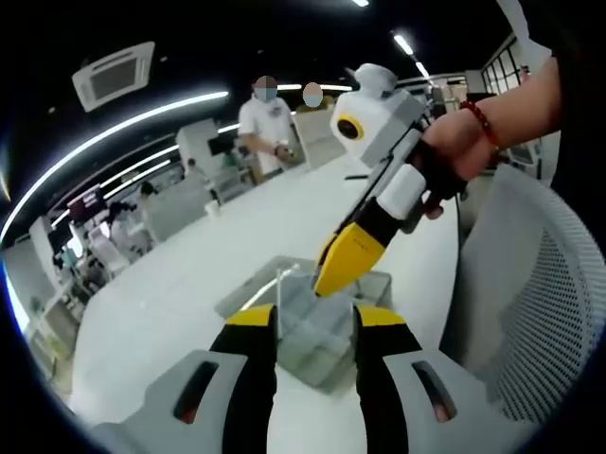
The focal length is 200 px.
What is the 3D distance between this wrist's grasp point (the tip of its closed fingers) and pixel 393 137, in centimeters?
14.0

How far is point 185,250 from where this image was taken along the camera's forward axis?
674 millimetres

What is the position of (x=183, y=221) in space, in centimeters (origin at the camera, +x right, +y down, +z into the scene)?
(-84.1, 0.9, 112.8)

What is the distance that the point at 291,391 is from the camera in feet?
0.55

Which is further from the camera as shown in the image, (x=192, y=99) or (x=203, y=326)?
(x=192, y=99)

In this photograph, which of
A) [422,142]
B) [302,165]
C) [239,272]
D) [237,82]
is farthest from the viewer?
[237,82]

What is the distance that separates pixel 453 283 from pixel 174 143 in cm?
585.3

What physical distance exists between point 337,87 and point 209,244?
5.53 meters

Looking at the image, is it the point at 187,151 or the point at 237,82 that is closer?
the point at 237,82

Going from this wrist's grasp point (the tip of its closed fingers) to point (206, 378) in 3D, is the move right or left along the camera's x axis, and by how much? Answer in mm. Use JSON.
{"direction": "left", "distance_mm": 35}

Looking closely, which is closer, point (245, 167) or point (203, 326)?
point (203, 326)

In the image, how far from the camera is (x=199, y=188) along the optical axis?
3.949 feet

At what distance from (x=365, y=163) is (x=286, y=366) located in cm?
25.5

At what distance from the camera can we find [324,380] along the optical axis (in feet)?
0.46

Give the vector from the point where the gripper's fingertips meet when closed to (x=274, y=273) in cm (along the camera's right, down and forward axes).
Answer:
(-6.5, 4.6, 22.7)

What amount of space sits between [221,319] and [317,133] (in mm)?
1241

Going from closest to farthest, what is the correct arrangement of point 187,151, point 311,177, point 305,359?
point 305,359 < point 311,177 < point 187,151

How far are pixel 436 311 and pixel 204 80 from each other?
4.54 m

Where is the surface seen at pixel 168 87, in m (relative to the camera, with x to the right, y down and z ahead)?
(-2.645, -2.452, 2.370)

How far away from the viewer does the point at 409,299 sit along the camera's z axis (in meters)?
0.24

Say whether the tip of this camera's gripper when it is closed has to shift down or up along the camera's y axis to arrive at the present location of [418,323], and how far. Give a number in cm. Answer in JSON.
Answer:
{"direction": "down", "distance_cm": 7.8}

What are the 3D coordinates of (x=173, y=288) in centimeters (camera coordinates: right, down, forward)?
(-38.1, 18.7, 43.8)

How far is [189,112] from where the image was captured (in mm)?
3705

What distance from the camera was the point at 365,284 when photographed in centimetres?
26.5

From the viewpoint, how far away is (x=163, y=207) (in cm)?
103.2

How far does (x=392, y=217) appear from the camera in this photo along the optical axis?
0.418 feet

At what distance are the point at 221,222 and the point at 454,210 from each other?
87.0 centimetres
